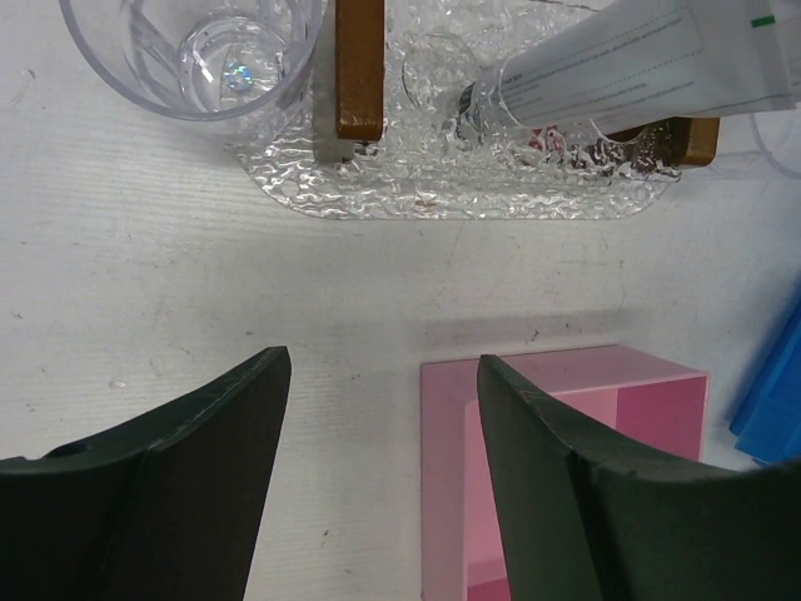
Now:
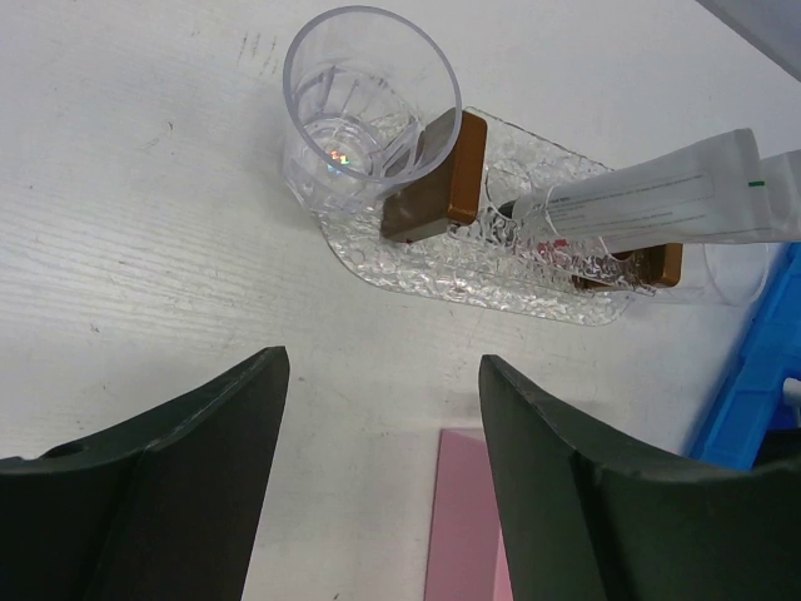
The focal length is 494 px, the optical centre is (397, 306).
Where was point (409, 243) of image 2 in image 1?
[347, 162]
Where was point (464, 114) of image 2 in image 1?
out of view
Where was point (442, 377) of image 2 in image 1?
[417, 308]
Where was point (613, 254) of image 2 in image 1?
[610, 136]
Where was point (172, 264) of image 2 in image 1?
[78, 235]
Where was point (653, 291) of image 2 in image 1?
[677, 175]
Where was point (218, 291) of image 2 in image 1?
[135, 255]
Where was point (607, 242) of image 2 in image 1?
[595, 123]
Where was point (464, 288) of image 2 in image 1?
[434, 201]
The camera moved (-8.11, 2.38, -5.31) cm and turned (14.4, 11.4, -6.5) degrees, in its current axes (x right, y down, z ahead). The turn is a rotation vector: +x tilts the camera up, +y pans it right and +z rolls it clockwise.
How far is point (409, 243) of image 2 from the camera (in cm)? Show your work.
Match in image 1: (347, 162)
Lens distortion: small
Without the rotation = (347, 162) rotated by (-14.4, -11.4, 6.5) degrees = (258, 277)
Parallax in x = 258 - 409 = -151 px
Pixels from centre = 258 - 397 = -139 px
Depth = (focal length × move right - pixels from centre × move ahead) / parallax = (494 × (-8.11) - (-139) × (-5.31)) / (-151) = (-4006.34 - 738.09) / (-151) = -4744.43 / (-151) = 31.4 cm
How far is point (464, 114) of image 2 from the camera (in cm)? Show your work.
Match in image 1: out of view, so can't triangulate
Depth ≈ 25.4 cm
